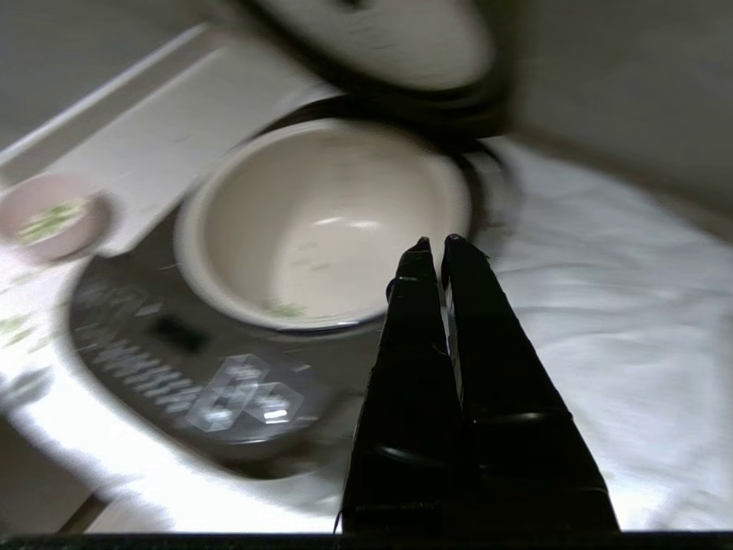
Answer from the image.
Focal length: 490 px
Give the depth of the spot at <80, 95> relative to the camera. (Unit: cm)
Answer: 75.4 centimetres
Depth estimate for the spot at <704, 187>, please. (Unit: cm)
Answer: 55.0 centimetres
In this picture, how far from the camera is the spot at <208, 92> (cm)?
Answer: 81.8 centimetres
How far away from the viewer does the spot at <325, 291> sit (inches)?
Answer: 20.5 inches
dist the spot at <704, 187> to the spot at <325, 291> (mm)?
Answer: 466 millimetres
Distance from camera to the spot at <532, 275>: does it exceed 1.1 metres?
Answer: No
